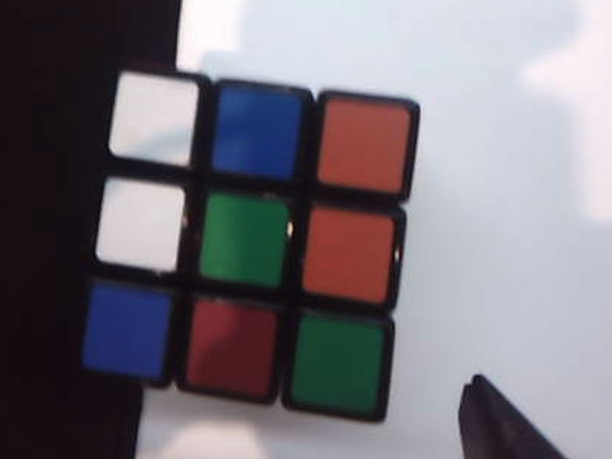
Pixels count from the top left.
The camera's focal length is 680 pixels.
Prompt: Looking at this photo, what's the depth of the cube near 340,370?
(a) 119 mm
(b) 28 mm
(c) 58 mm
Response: (a) 119 mm

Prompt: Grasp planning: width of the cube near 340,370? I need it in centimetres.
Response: 1.7 cm

